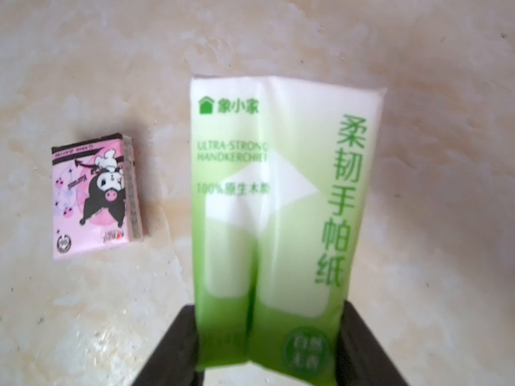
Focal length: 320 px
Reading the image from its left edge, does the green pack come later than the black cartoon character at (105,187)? Yes.
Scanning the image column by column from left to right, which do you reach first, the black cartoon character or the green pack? The black cartoon character.
